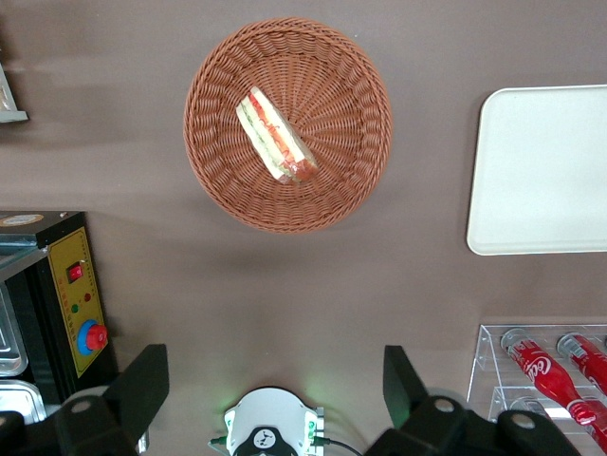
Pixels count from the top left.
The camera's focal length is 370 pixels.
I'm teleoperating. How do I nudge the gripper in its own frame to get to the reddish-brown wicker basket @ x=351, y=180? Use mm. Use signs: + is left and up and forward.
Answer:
(-84, 64, 416)
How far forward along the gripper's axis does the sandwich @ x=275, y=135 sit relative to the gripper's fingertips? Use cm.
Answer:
33.9
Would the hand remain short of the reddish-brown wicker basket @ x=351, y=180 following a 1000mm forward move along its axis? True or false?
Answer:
false
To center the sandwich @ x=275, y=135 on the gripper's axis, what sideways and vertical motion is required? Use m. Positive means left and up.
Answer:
(0.025, 0.124)
